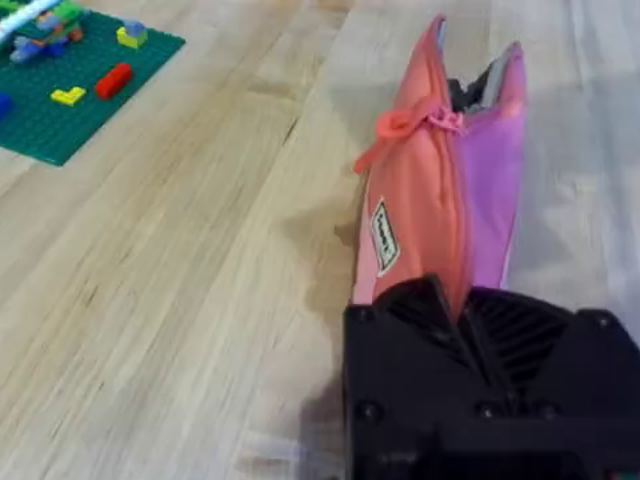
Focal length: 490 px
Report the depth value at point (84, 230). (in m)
0.284 meters.

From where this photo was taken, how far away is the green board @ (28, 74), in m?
0.353 meters.

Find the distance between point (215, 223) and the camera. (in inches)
11.7 inches.

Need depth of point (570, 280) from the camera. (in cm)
29.7 centimeters.

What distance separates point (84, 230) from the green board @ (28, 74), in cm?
15.0 centimeters.

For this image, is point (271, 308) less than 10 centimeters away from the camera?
Nope.

